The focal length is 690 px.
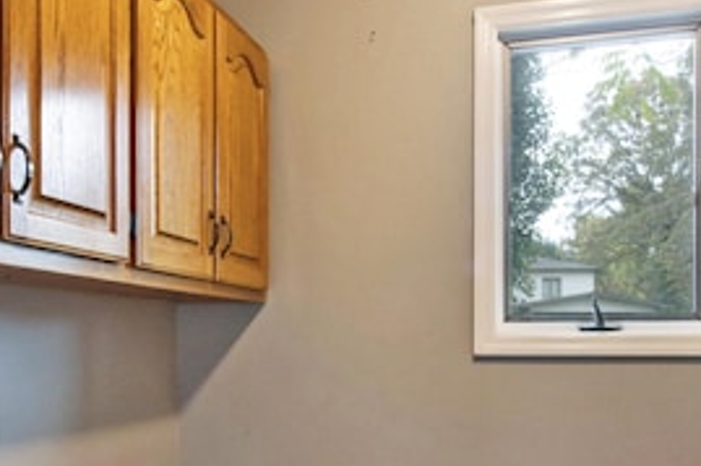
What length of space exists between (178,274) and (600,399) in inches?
47.3

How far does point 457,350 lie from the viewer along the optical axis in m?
2.03

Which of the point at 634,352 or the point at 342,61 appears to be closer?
the point at 634,352

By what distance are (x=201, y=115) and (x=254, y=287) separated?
1.72 ft

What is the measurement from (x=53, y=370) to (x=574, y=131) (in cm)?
161

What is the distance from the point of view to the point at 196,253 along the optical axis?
70.8 inches

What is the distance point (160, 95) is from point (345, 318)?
84 centimetres

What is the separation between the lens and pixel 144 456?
204 cm

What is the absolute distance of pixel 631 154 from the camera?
2093 millimetres

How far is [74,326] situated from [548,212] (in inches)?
54.8

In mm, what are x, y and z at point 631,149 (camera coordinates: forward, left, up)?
(2096, -820, 223)

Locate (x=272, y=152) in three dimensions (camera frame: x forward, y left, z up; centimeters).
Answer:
(229, 25, 23)

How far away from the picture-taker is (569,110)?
2161mm

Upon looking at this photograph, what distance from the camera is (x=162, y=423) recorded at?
2149mm

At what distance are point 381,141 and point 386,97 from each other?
13 cm

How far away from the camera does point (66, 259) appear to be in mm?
1359

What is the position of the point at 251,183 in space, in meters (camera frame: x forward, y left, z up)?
(2.15, 0.30, 0.13)

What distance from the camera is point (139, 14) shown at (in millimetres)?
1661

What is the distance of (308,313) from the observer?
2174 mm
